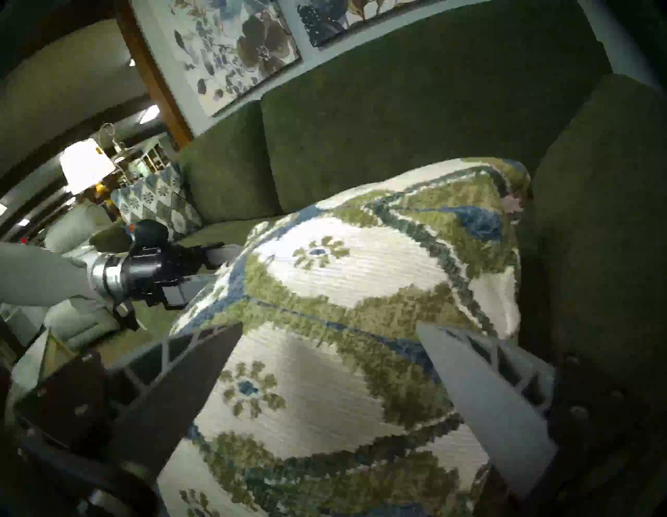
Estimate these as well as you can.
### Depth of the spot at pixel (387, 173) from the viewer?
The distance from the camera to the spot at pixel (387, 173) comes out to 25.4 inches.

### What's the distance to the spot at pixel (478, 242) from the camera position?
The spot at pixel (478, 242) lies at roughly 5.7 inches from the camera.

### Identify whichever of the spot at pixel (195, 211) and the spot at pixel (387, 430) lies farther from the camera.
Comparing the spot at pixel (195, 211) with the spot at pixel (387, 430), the object at greater depth is the spot at pixel (195, 211).

### Say whether the spot at pixel (513, 144) sits closer to the lens than the spot at pixel (138, 240) does. Reply YES or NO.
NO

### Guess how far the spot at pixel (201, 258) is from the lens.
The picture puts the spot at pixel (201, 258) at a depth of 15.0 inches.

